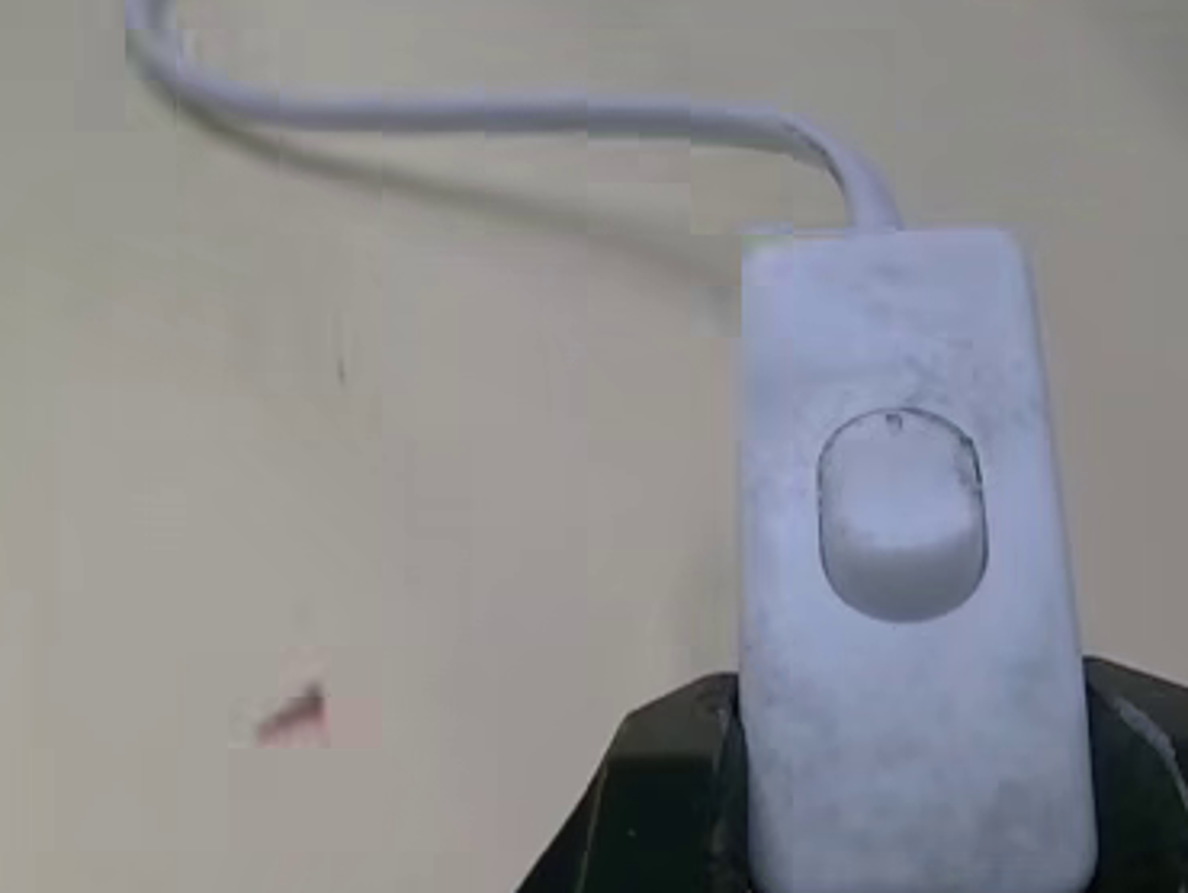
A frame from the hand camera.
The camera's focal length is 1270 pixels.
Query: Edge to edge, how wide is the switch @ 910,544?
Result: 1 cm
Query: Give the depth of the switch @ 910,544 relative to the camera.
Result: 9 cm
